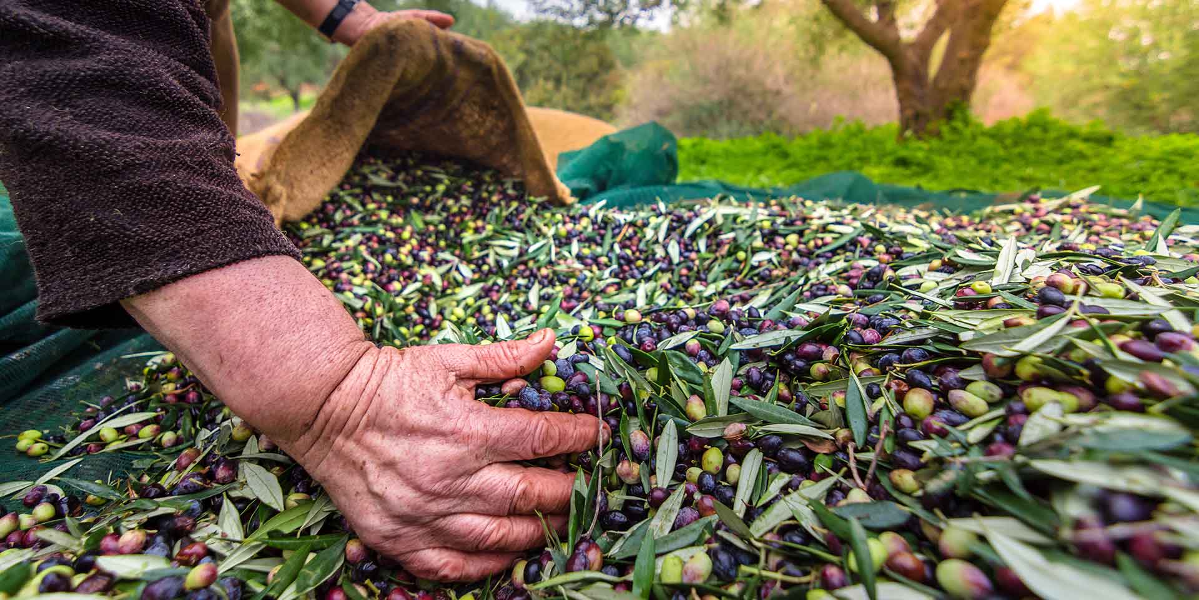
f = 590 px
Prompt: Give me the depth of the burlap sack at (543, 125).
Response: Depth: 86.5 cm.

